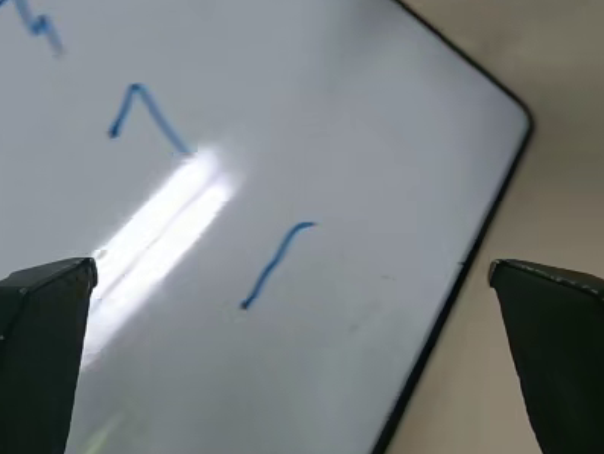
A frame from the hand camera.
- is the point at x=349, y=179 further away than 19cm from cam
= Yes.
- what depth is the point at x=85, y=198 at
Report lengths in centimetres. Number only.
= 20.9
- Please compare the point at x=318, y=316 and the point at x=455, y=274 and say which is nearer to the camera.
= point at x=318, y=316
- How much extra depth does the point at x=390, y=340 have over the point at x=591, y=357 (centimetres)? Number only.
= 16.1
